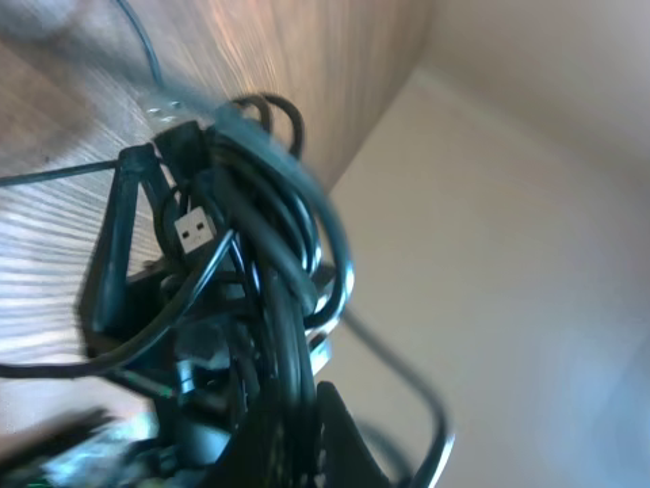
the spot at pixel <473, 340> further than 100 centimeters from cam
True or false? false
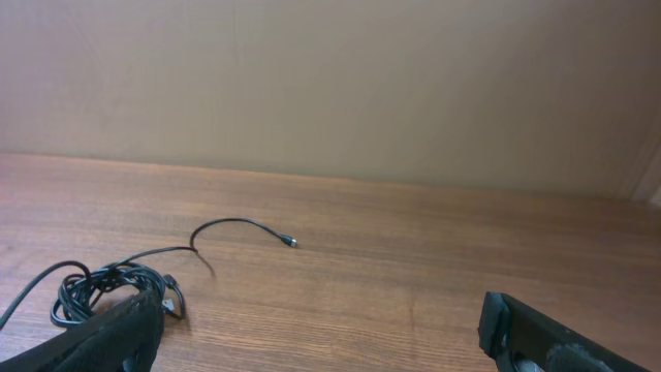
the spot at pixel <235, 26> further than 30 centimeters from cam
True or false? true
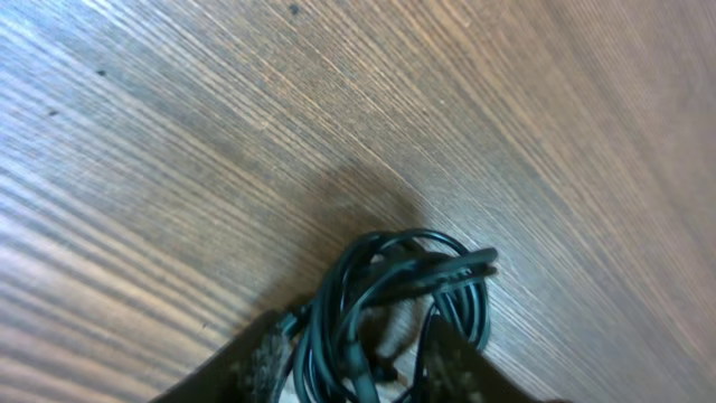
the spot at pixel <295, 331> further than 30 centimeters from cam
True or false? false
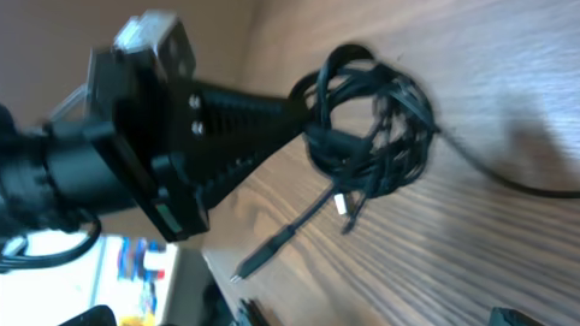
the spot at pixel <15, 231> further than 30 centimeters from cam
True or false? false
